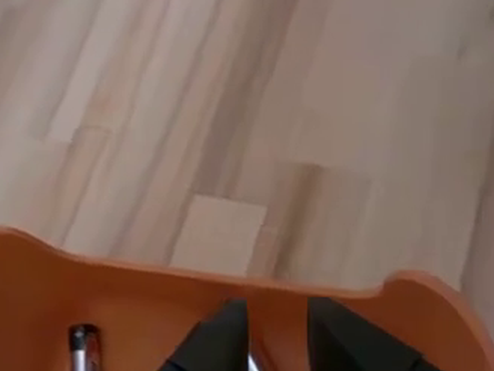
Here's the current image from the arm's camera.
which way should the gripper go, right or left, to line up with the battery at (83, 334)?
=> left
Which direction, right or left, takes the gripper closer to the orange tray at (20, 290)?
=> left
